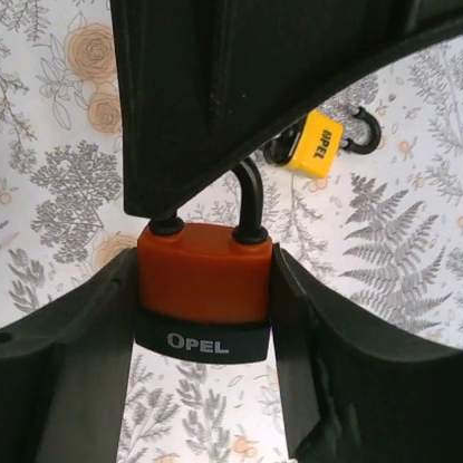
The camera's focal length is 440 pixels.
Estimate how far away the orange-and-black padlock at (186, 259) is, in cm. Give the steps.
True size ≈ 3.9 cm
Edge pixels: (138, 258), (270, 262)
Size in pixels = √((270 − 138)² + (262 − 258)²) = 132 px
Depth = focal length × true size / size in pixels = 440 × 3.9 / 132 = 13.0 cm
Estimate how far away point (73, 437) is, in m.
0.074
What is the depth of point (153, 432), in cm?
33.2
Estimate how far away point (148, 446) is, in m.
0.333
